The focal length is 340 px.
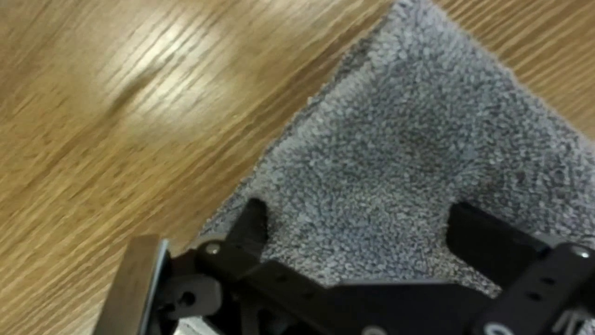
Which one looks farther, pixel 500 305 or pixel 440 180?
pixel 440 180

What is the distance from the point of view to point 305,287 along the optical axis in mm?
86

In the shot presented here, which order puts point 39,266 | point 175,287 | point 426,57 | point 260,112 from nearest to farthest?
1. point 175,287
2. point 426,57
3. point 260,112
4. point 39,266

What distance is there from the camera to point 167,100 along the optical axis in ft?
0.517

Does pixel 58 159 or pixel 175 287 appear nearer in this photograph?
pixel 175 287

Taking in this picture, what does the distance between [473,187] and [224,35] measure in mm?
126

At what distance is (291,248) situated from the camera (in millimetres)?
161

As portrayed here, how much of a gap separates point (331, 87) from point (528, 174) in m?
0.090

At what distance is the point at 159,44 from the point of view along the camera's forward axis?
5.93 inches

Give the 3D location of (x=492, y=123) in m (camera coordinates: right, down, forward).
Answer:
(0.079, -0.019, 0.139)

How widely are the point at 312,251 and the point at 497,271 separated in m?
0.075

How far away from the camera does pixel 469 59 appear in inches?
5.34

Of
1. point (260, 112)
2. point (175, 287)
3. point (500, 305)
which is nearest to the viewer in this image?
point (500, 305)

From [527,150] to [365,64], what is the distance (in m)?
0.075

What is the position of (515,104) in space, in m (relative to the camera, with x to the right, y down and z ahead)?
(0.087, -0.026, 0.137)

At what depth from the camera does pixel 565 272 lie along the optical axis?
88mm

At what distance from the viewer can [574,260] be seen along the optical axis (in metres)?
0.094

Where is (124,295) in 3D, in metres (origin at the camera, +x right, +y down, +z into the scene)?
(-0.045, 0.033, 0.088)

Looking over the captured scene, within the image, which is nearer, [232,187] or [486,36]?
[486,36]

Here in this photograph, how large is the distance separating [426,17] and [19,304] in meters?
0.263

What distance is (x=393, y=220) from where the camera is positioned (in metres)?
0.154

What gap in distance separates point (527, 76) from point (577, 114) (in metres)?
0.028

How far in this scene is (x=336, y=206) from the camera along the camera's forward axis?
0.155 metres
